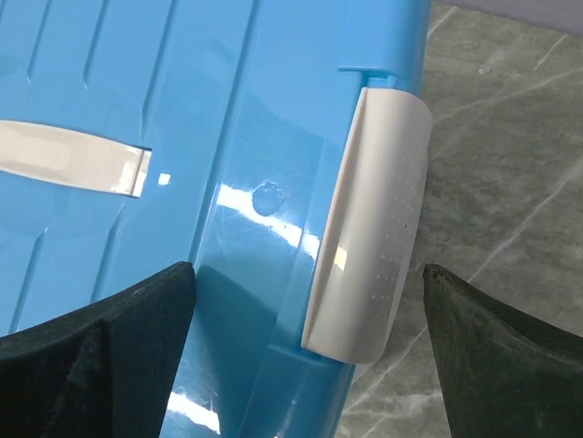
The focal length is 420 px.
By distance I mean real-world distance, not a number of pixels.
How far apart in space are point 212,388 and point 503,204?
225 mm

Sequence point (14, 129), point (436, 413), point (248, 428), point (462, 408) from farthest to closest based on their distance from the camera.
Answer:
point (436, 413) → point (14, 129) → point (248, 428) → point (462, 408)

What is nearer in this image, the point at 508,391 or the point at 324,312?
the point at 508,391

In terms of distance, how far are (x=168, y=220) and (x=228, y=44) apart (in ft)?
0.232

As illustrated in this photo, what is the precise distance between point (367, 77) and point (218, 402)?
0.114 metres

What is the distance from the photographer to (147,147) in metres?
0.174

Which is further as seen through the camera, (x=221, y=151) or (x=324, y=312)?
(x=221, y=151)

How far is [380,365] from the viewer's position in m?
0.293

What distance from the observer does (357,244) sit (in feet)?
0.400

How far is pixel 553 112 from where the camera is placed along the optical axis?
0.875 feet

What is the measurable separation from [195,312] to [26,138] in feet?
0.438

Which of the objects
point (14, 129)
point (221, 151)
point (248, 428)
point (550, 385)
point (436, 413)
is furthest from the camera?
point (436, 413)

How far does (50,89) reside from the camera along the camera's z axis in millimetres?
209

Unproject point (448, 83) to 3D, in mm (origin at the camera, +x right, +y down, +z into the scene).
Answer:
(116, -101, 303)

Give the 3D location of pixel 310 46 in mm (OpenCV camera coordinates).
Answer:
(7, -59, 143)

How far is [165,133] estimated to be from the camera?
0.171m

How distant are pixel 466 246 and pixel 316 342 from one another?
0.633 feet

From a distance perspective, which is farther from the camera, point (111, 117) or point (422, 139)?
point (111, 117)

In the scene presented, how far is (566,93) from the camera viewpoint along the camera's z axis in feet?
0.870

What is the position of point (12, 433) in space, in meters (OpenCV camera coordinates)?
(-0.043, 0.033, 0.067)

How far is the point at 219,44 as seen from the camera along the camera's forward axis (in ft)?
0.539

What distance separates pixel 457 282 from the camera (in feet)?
0.386
